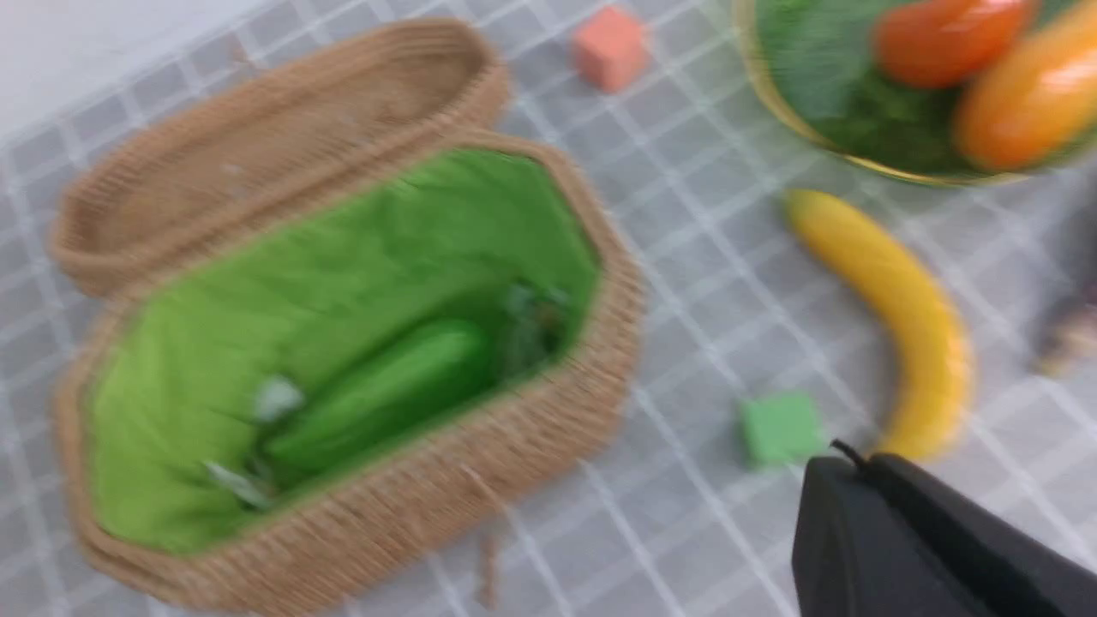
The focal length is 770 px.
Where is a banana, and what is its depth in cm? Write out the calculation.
Pixel: (840, 234)
Endpoints: (848, 203), (943, 449)
Span in pixels = √((943 - 848)² + (449 - 203)²) = 264 px
True span ≈ 14.8 cm
Depth = focal length · true span / span in pixels = 770 · 14.8 / 264 = 43.2 cm
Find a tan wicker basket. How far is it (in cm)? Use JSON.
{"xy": [394, 97], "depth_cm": 51.8}
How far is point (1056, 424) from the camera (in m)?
0.43
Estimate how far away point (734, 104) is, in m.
0.54
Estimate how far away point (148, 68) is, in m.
0.60
